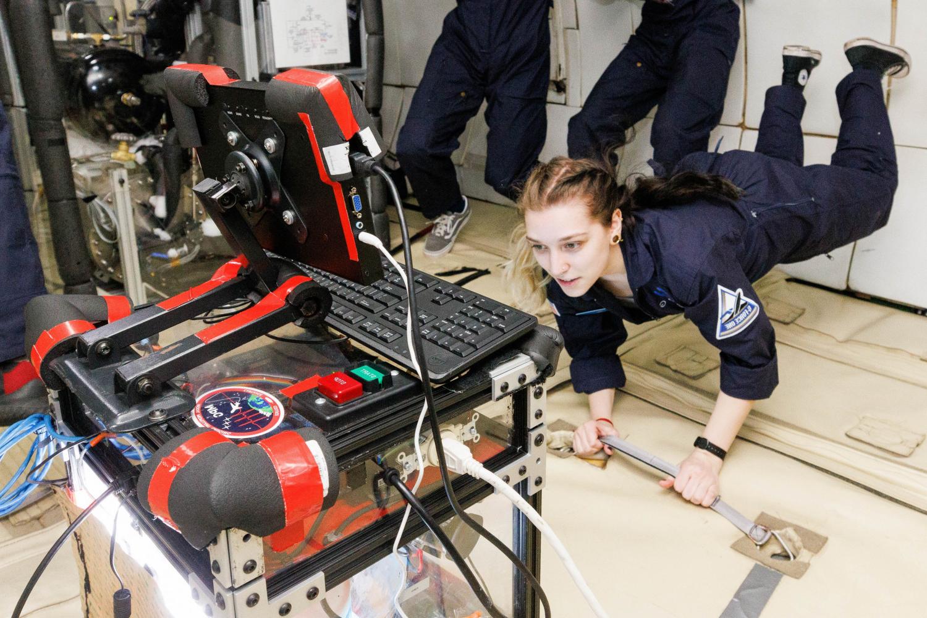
The vector from the spot at (x=874, y=175) to the dark blue flight suit at (x=741, y=239) has a length of 0.57 metres.
distance from the black keyboard at (x=439, y=319) to the gray sneaker at (x=446, y=232) is roughly 2.06 metres
The estimated depth of the dark blue flight suit at (x=741, y=239) from the camera is 2.42 metres.
Along the camera's viewing axis, the black keyboard is 1.69 metres out.
The actual distance between the spot at (x=160, y=156) and the spot at (x=442, y=157) is close to 0.88 metres.
